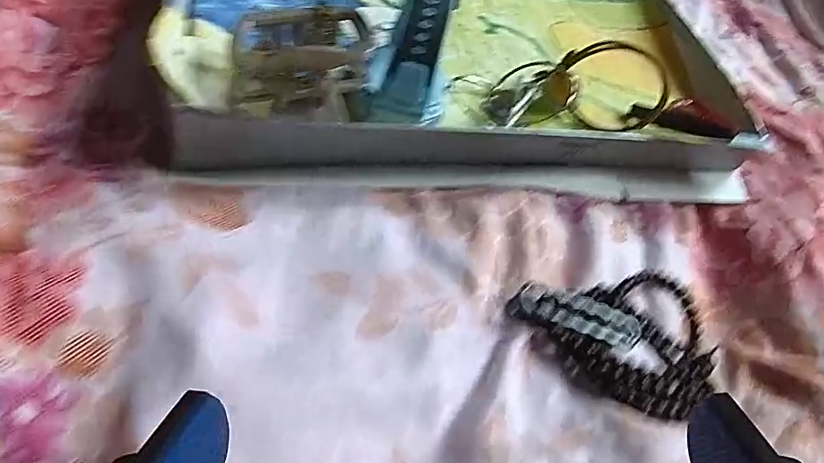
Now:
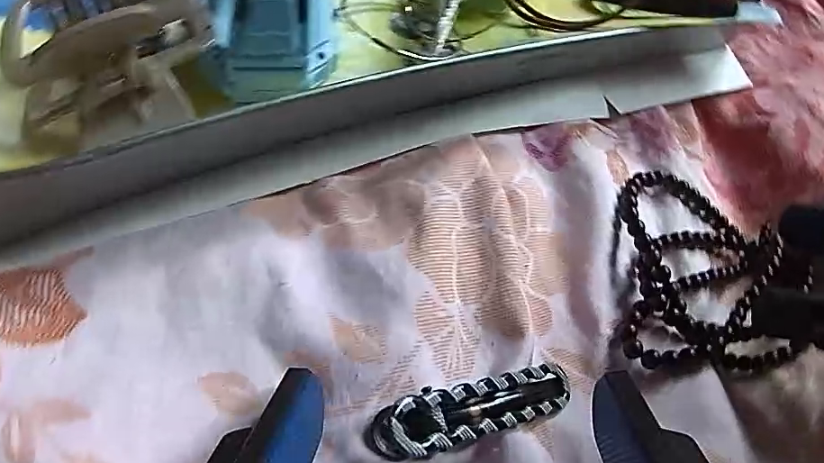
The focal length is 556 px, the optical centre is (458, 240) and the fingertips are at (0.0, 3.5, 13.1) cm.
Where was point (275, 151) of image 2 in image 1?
[390, 164]
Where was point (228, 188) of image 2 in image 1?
[356, 177]
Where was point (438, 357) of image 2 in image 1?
[471, 309]
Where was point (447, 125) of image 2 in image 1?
[505, 177]
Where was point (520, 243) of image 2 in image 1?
[538, 260]
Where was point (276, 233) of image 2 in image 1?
[384, 210]
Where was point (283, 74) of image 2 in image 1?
[407, 116]
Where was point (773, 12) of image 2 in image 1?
[769, 144]
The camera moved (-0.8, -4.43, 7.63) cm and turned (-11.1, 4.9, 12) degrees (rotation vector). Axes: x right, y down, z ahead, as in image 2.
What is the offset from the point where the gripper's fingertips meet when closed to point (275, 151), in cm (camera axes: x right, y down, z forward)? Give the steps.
Same point in image 1: (390, 164)
Lens distortion: small
Corrected for the turn = (390, 164) rotated by (11.1, -4.9, -12) degrees = (310, 71)
Disparity in y = 71 − 151 = -80 px
Pixels from centre = 71 − 240 = -169 px
Depth = (focal length × move down − pixels from centre × move ahead) ÷ disparity = (556 × (-4.43) − (-169) × 7.63) ÷ (-80) = (-2463.08 − (-1289.47)) ÷ (-80) = -1173.61 ÷ (-80) = 14.7 cm
Right of the camera ≈ -5.1 cm
Down from the camera ≈ -2.5 cm
Offset = (right, down, depth) − fingertips = (-5.1, -2.5, 14.7) − (0.0, 3.5, 13.1) = (-5.1, -6.0, 1.6) cm
Between the fingers? no
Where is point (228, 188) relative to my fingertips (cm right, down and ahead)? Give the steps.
Same point in image 1: (356, 177)
Lens distortion: small
Corrected for the turn = (356, 177) rotated by (11.1, -4.9, -12) degrees = (278, 92)
Disparity in y = 92 − 188 = -96 px
Pixels from centre = 92 − 240 = -148 px
Depth = (focal length × move down − pixels from centre × move ahead) ÷ disparity = (556 × (-4.43) − (-148) × 7.63) ÷ (-96) = (-2463.08 − (-1129.24)) ÷ (-96) = -1333.84 ÷ (-96) = 13.9 cm
Right of the camera ≈ -6.1 cm
Down from the camera ≈ -1.4 cm
Offset = (right, down, depth) − fingertips = (-6.1, -1.4, 13.9) − (0.0, 3.5, 13.1) = (-6.1, -4.9, 0.8) cm
Between the fingers? no
